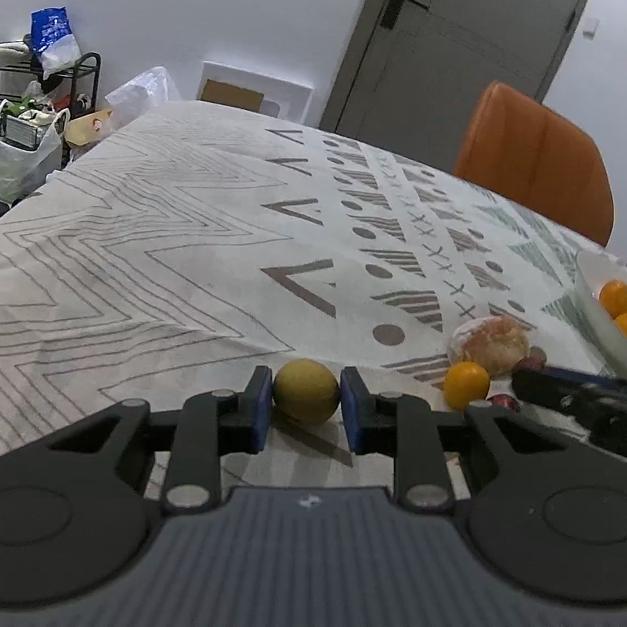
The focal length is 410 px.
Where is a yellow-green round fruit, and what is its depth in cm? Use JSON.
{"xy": [305, 387], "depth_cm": 13.6}
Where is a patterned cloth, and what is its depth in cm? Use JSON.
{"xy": [213, 243], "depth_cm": 23.0}
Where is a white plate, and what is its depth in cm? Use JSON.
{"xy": [594, 268], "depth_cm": 36.0}
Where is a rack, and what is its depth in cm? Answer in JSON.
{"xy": [88, 65], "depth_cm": 135.7}
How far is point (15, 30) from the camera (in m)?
1.231
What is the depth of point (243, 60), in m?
1.444
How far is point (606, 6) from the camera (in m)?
1.042
